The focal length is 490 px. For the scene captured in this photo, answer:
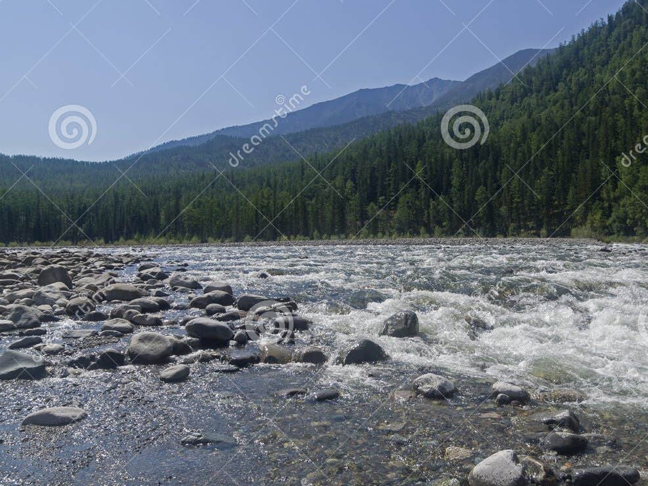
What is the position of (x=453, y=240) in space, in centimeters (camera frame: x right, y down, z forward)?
(2029, -34, 7374)

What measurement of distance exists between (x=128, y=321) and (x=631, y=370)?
11589 millimetres

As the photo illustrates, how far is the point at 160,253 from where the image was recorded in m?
58.7

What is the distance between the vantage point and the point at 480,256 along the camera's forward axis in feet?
113

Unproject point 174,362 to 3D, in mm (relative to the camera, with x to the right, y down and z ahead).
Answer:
(-2786, 2281, 9530)

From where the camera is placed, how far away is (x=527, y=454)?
5270mm

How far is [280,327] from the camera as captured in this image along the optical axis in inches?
473

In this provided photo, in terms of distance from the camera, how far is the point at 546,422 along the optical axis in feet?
19.7

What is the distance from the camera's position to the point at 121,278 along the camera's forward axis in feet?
77.3

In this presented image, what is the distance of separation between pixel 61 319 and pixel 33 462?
926 centimetres

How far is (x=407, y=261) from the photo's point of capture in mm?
31544

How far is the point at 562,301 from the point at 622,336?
150 inches

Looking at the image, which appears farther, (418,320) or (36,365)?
(418,320)

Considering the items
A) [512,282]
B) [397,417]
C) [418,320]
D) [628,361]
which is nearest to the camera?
[397,417]

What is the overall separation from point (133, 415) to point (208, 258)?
3773 centimetres

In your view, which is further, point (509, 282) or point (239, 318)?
point (509, 282)

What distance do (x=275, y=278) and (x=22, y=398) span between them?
15.8 meters

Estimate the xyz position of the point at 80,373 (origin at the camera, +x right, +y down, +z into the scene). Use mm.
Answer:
(-4173, 2265, 8859)

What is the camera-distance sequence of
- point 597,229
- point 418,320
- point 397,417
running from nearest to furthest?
point 397,417 → point 418,320 → point 597,229

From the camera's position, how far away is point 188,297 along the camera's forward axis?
17.9 m

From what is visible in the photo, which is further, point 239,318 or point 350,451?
point 239,318

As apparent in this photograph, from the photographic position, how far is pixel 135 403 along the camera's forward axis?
7.36 metres

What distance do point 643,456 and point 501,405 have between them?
1.95 meters
